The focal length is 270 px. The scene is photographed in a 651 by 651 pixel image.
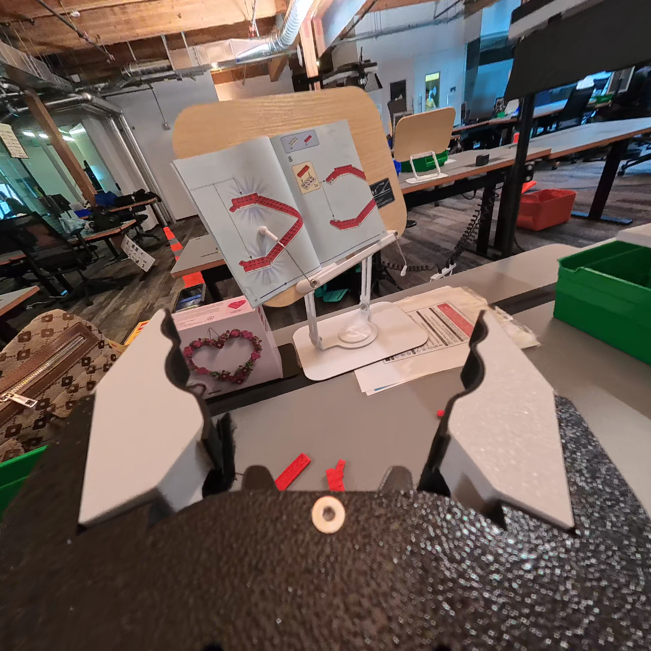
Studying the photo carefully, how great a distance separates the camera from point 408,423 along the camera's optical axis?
353 millimetres

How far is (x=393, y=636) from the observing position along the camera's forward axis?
0.038m

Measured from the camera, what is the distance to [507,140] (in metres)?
4.542

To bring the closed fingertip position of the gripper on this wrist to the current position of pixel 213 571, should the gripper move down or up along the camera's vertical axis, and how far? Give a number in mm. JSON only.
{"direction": "down", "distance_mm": 54}

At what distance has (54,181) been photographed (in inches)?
189.88

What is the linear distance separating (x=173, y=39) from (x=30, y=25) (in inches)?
76.48

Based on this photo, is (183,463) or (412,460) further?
(412,460)

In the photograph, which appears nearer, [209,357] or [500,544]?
[500,544]

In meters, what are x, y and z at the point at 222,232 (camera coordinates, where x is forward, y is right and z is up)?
(0.306, -0.115, 0.104)

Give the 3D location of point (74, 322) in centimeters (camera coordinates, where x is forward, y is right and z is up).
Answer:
(43.9, -40.4, 0.5)

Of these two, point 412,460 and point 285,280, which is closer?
point 412,460

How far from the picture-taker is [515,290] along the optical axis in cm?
54.3

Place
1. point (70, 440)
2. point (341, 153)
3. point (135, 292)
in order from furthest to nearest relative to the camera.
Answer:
1. point (135, 292)
2. point (341, 153)
3. point (70, 440)

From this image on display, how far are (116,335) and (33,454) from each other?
2.759m

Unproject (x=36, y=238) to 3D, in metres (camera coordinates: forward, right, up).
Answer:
(3.040, -3.221, 0.964)

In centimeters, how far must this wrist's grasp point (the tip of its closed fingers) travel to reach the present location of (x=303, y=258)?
22.4

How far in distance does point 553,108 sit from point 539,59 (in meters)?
5.892

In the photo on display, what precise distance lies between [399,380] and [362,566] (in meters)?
0.387

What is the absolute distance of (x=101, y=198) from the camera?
441.2 centimetres

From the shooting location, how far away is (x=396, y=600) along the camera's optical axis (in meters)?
0.041

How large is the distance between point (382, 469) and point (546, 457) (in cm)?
28.4

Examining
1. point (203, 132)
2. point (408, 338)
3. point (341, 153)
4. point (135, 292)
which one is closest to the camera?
point (203, 132)

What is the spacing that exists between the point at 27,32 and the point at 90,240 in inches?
141.63

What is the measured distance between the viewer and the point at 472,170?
64.24 inches

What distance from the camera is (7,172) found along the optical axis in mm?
4563

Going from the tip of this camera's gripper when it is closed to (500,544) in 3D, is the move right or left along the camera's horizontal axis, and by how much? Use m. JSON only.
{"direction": "right", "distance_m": 0.029}

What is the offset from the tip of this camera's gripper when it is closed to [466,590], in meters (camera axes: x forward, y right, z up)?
(-0.111, 0.021, -0.055)
